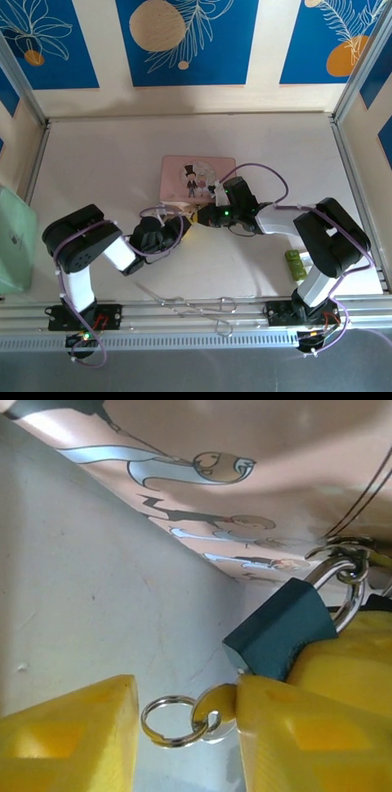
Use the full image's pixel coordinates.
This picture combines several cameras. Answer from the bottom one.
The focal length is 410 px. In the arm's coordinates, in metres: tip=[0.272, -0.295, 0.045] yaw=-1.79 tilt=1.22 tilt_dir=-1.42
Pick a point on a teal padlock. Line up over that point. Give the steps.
Teal padlock: pixel (283, 625)
Spot straight below the gripper: (88, 674)
Offset right in the image ≈ 0.013 m
Offset up in the image ≈ 0.014 m
Image right, in the arm's axes = (cos(yaw), sin(yaw)) = (cos(-1.79), sin(-1.79)) = (-0.217, -0.976)
Image up, in the arm's axes = (-sin(yaw), cos(yaw)) = (0.976, -0.217)
Move = offset right × image right + offset up × image up = 0.013 × (-0.217, -0.976) + 0.014 × (0.976, -0.217) = (0.011, -0.016) m
Goal = tip + move = (0.272, -0.295) + (0.011, -0.016) = (0.283, -0.311) m
Length of the move = √(0.011² + (-0.016)²) = 0.019 m
Lined up to begin with (within 0.02 m)? 0.019 < 0.02, so yes
